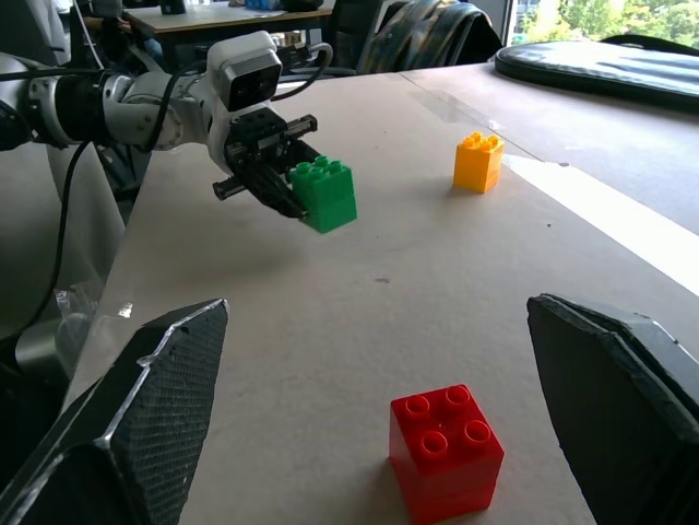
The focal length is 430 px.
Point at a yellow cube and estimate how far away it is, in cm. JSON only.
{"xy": [478, 153], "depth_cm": 35.8}
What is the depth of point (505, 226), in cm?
32.9
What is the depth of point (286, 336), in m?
0.246
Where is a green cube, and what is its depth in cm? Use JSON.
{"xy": [323, 186], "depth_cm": 28.4}
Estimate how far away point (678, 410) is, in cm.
5.8
